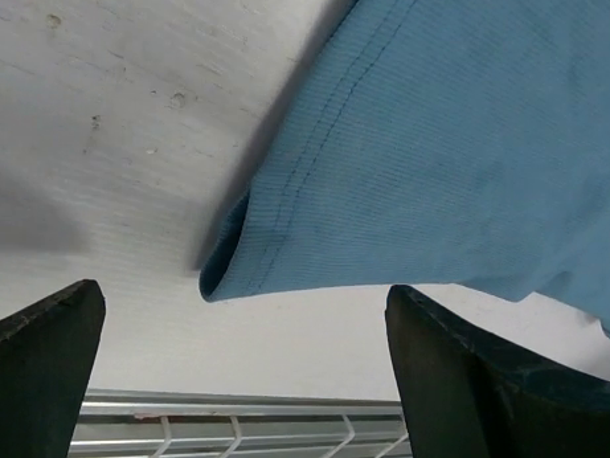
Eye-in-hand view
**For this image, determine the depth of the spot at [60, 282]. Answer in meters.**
Estimated at 0.158 m.

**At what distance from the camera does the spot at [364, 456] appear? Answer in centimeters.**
41.4 cm.

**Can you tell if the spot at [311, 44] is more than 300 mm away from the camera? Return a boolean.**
False

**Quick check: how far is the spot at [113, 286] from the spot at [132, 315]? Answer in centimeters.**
approx 1.9 cm

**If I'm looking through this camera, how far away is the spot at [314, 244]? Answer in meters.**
Depth: 0.177 m.

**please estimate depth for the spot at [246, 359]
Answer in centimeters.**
That's 23.6 cm.

